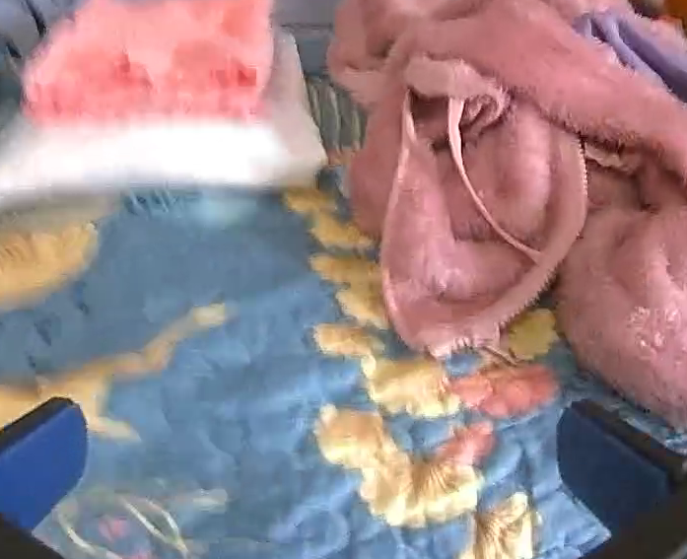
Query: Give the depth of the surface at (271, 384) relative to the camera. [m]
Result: 0.310 meters
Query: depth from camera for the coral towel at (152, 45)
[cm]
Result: 43.4 centimeters
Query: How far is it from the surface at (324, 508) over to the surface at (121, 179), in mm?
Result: 230 millimeters
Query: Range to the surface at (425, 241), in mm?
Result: 340 millimeters
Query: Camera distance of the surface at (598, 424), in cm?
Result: 12.2 centimeters
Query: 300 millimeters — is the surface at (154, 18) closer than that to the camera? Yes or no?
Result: no
